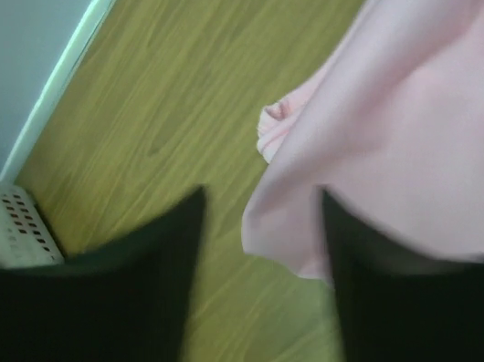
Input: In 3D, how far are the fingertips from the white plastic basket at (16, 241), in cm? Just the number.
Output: 26.9
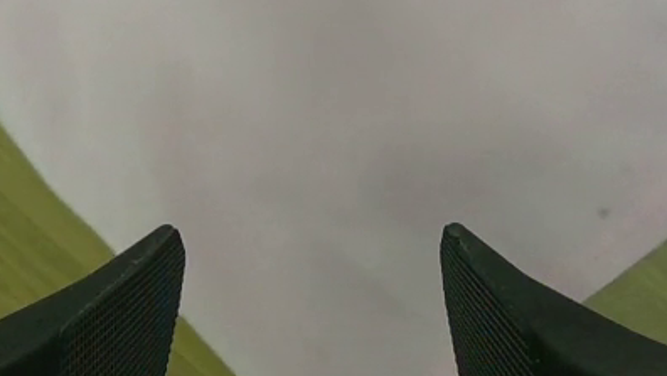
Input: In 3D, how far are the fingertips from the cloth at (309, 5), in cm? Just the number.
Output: 9.8
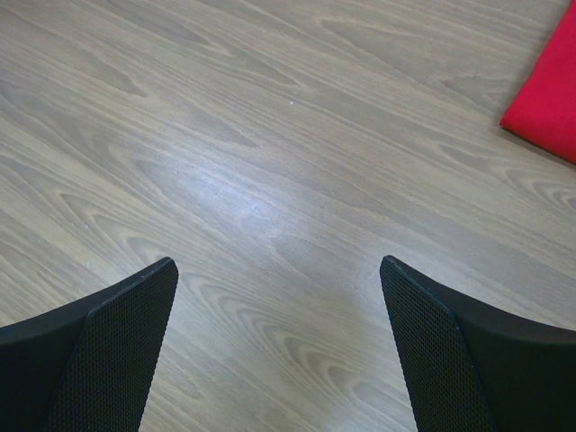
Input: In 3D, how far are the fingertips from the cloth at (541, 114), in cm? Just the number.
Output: 25.5
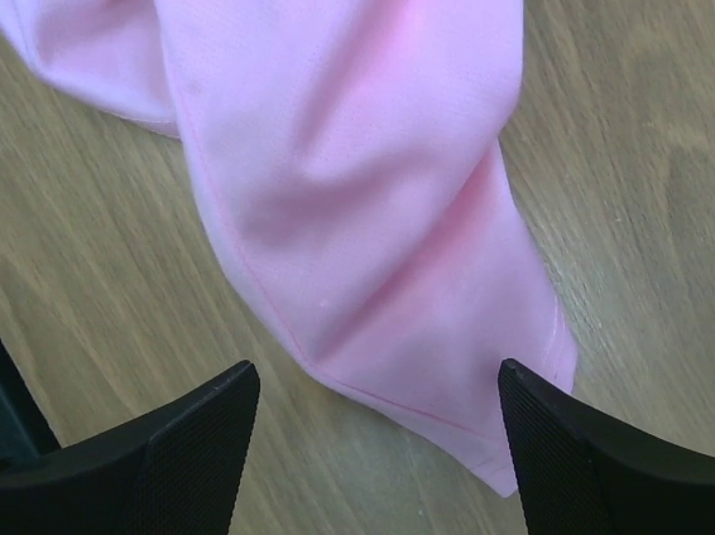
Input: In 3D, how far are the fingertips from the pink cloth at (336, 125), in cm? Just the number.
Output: 7.0
